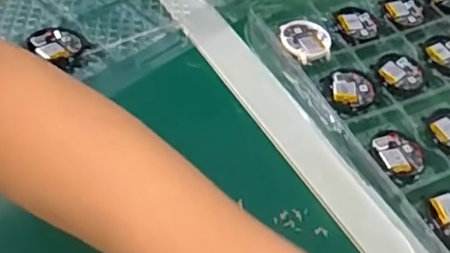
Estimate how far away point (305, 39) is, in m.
0.530
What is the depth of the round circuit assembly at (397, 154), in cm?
45.4
